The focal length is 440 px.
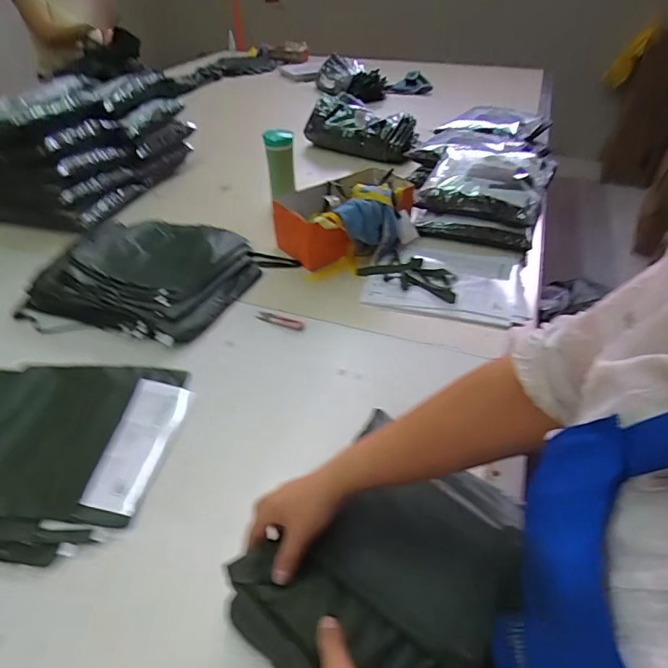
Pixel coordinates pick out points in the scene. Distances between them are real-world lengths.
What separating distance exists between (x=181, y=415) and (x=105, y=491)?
148mm

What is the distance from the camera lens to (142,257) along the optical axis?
0.997 meters

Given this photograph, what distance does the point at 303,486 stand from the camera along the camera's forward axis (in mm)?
445

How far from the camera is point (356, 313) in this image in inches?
34.11

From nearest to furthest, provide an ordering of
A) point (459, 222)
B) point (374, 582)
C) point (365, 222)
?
point (374, 582) < point (365, 222) < point (459, 222)

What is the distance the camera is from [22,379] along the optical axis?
724 mm

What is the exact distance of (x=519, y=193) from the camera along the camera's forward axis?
1048mm

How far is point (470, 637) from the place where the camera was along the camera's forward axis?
41.2cm

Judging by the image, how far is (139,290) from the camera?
0.876 metres

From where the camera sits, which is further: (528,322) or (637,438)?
(528,322)

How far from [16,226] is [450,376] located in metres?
1.158

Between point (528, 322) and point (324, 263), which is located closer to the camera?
point (528, 322)

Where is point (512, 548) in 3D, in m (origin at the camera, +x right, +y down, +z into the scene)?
(0.189, 0.228, 0.470)

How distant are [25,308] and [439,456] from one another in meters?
0.865

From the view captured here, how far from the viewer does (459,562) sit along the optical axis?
0.466 m

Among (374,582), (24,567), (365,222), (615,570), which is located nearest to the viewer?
(615,570)

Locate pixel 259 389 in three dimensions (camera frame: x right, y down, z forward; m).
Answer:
(-0.126, 0.093, 0.744)

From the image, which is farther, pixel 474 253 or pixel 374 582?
pixel 474 253

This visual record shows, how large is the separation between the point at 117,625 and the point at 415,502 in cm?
35.7

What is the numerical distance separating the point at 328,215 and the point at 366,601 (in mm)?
714

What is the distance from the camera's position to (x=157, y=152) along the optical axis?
1295mm

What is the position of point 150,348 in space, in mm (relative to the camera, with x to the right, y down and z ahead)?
(-329, 26, 790)

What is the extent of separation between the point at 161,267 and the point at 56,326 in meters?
0.230
